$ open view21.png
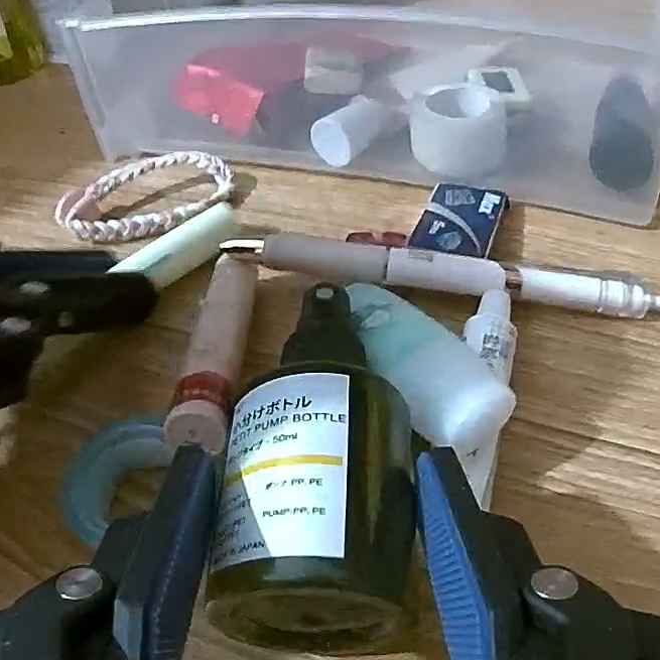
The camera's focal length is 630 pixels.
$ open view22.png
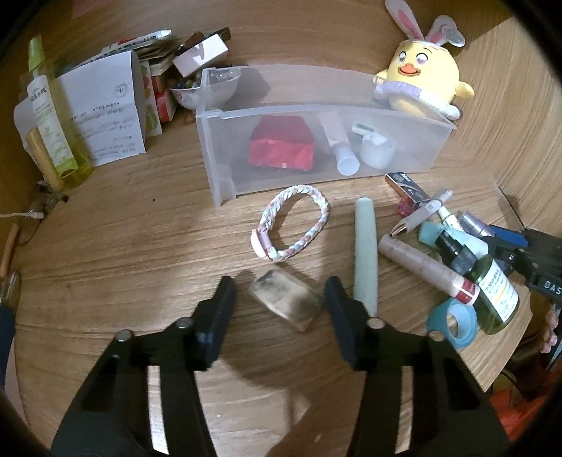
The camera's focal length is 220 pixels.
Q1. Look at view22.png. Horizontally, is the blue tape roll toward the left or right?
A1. Right.

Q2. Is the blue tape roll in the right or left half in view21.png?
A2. Left.

